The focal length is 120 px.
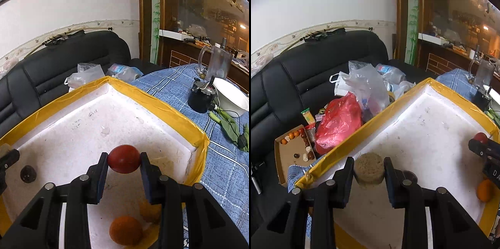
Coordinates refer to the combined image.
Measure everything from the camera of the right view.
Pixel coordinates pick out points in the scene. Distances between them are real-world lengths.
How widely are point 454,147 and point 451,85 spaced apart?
25.4 cm

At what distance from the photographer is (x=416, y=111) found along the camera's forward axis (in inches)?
8.07

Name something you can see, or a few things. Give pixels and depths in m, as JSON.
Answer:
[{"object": "cardboard box", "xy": [293, 151], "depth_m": 0.463}, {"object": "round tan rough fruit", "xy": [369, 169], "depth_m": 0.094}]

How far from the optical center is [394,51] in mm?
1213

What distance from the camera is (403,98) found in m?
0.167

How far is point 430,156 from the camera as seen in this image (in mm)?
149

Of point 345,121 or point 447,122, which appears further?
point 345,121

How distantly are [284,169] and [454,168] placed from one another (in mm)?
604

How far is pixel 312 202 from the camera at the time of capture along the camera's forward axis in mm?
57

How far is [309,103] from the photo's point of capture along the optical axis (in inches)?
23.83

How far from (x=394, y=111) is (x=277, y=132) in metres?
0.674

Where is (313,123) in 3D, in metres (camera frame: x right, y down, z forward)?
(-0.359, -0.008, 0.617)

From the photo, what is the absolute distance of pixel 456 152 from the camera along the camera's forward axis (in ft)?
0.507

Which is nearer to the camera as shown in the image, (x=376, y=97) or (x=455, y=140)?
(x=455, y=140)

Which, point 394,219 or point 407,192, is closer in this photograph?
point 407,192

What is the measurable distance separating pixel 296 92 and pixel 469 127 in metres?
0.758

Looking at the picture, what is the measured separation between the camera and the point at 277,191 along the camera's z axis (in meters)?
0.349

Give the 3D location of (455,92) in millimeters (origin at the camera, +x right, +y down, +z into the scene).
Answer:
(176, -71, 209)
